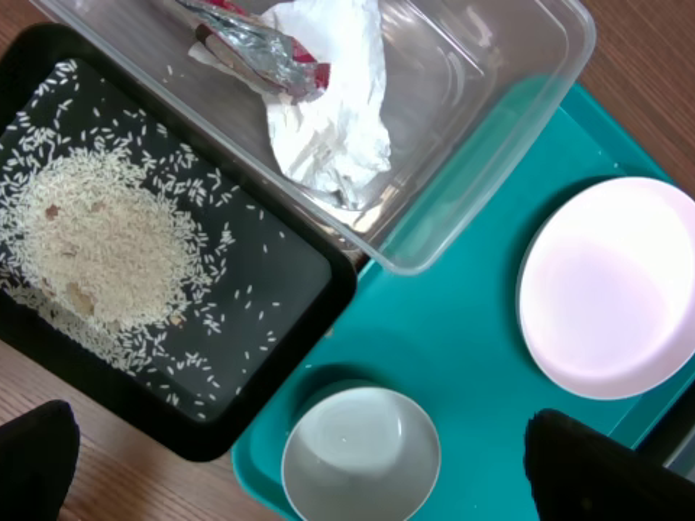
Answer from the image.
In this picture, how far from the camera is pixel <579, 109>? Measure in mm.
That's 386 mm.
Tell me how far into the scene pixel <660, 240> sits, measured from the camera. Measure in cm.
Around 42.3 cm.
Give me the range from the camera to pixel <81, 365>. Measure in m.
0.334 m or so.
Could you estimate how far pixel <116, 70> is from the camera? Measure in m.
I'd say 0.311 m.
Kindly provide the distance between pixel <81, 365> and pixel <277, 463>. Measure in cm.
Estimated: 17.3 cm.
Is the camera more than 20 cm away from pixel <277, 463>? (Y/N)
Y
